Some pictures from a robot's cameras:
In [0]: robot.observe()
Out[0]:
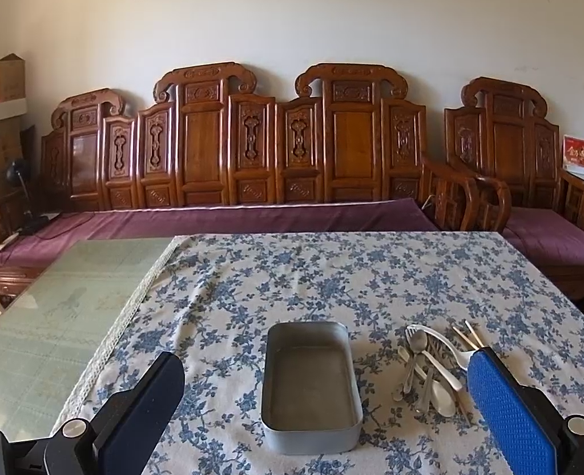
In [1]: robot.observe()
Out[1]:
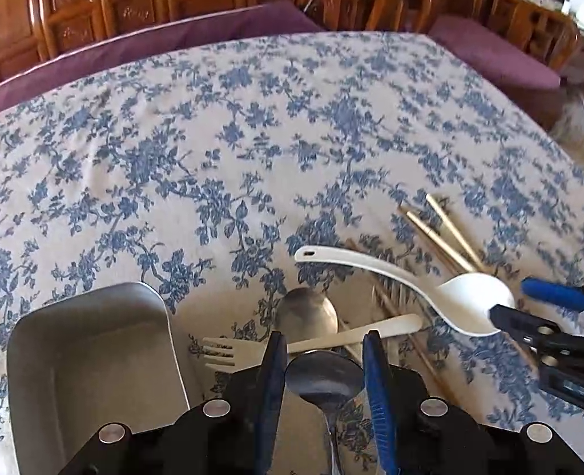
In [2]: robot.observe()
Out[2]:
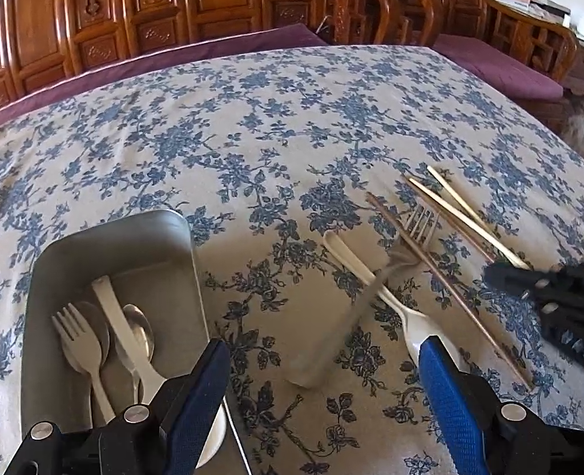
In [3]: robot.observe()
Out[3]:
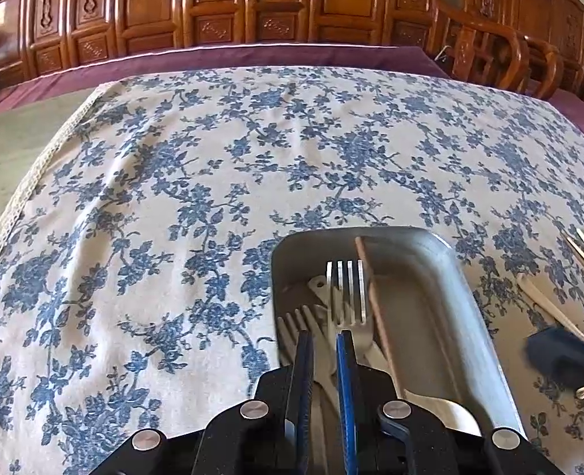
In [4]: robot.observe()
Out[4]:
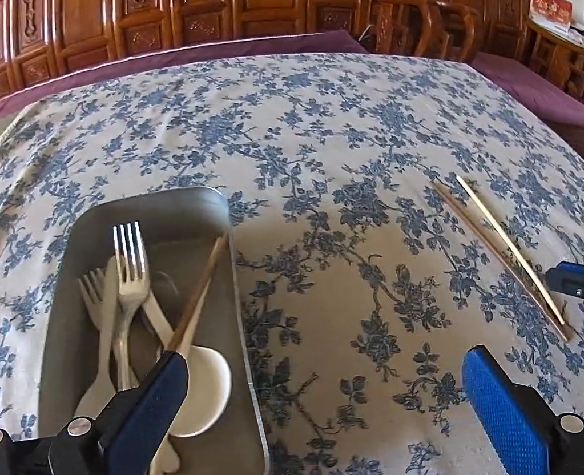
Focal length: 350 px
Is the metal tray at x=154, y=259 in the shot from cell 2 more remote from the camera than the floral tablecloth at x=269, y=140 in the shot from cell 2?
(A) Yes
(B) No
B

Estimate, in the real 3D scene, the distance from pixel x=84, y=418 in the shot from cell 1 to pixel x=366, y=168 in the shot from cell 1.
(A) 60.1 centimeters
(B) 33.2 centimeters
B

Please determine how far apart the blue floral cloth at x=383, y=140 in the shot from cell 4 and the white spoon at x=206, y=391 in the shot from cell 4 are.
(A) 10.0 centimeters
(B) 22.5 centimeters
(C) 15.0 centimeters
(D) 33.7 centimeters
D

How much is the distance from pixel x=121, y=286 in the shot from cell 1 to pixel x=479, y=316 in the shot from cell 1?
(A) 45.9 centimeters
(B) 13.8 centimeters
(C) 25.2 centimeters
C

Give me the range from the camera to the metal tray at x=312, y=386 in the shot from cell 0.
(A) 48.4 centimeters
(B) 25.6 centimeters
A

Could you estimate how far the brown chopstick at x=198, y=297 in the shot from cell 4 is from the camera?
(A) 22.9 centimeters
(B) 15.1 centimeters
A

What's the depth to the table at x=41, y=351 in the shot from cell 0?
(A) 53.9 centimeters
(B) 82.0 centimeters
A

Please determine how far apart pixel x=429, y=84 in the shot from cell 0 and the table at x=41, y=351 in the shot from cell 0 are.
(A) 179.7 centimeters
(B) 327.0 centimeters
A

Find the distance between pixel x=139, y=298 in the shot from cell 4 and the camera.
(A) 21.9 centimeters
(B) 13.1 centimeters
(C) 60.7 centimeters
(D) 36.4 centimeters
A

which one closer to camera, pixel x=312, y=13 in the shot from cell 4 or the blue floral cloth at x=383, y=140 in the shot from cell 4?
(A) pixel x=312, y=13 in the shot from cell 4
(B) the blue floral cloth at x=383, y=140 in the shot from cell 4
B

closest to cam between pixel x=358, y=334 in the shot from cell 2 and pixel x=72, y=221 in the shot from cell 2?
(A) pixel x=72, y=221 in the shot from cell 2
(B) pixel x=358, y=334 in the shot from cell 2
B

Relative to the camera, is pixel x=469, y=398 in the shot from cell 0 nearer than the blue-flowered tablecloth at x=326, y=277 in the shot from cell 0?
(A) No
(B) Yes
B

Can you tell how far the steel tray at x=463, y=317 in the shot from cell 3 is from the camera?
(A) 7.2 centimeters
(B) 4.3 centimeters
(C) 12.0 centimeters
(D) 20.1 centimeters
D

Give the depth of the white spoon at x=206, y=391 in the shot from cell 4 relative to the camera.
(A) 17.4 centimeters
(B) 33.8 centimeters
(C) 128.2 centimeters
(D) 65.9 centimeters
A

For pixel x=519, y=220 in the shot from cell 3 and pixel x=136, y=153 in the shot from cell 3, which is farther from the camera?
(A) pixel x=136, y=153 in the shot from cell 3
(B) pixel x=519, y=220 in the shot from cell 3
A

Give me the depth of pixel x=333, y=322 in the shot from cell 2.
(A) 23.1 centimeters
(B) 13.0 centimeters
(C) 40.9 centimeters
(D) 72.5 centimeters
A

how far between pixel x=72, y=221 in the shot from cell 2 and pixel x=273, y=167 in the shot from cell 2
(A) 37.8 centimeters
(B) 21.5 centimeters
B

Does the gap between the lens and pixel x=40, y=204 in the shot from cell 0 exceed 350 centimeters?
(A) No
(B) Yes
A

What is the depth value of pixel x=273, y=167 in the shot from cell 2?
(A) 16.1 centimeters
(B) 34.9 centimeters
B

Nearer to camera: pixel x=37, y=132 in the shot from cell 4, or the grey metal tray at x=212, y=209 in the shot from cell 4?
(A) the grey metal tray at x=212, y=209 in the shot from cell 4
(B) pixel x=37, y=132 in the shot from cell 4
A

